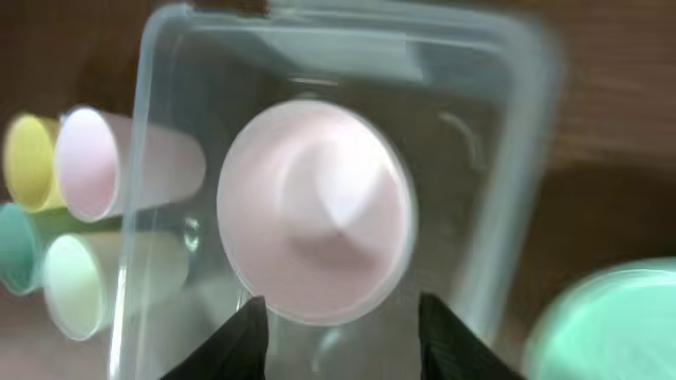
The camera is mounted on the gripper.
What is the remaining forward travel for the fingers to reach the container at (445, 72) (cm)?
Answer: About 10.6 centimeters.
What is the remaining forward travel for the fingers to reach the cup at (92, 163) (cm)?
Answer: About 16.0 centimeters.
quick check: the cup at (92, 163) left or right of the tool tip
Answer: Left.
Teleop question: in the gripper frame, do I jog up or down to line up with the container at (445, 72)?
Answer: Up.
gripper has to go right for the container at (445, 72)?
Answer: Yes.
